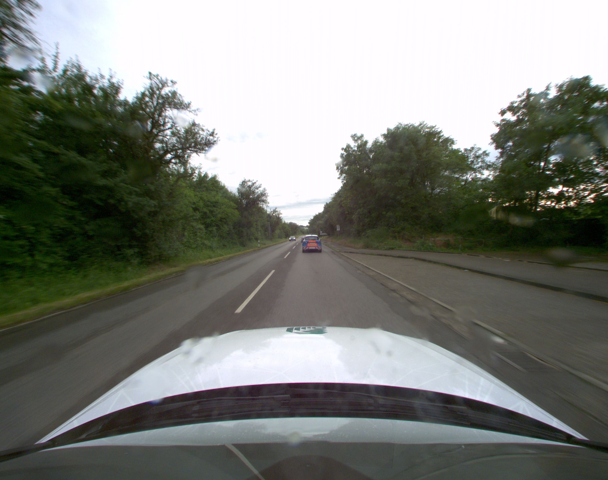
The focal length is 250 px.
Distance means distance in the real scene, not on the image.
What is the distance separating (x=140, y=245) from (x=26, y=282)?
5973mm

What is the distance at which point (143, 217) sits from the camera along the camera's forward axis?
41.6 feet

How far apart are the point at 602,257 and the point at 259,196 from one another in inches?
1183

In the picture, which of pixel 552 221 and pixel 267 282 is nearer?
pixel 267 282

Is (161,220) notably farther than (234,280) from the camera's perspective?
Yes

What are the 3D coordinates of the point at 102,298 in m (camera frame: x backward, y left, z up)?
(-6.91, 5.66, -1.61)

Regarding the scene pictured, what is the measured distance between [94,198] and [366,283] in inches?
513

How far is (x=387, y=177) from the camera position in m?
22.1

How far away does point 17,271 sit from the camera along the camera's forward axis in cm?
828

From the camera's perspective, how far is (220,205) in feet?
92.5

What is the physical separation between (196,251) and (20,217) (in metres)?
12.1

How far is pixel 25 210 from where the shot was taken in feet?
28.9

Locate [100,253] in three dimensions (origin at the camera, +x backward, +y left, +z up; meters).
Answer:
(-11.12, 9.26, -0.62)

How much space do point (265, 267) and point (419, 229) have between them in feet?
50.8

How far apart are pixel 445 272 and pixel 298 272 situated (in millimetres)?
5452

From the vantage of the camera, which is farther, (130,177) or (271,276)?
(130,177)

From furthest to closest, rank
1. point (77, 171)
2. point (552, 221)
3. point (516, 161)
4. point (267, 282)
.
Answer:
point (552, 221) > point (516, 161) > point (77, 171) > point (267, 282)

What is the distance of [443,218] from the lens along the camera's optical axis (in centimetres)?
2094

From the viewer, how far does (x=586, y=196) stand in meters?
15.7

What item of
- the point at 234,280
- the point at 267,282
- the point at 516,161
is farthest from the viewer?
the point at 516,161

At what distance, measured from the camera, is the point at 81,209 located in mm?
10982

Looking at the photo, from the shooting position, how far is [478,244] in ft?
62.8

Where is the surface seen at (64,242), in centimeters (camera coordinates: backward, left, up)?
(-1034, 1013, -10)
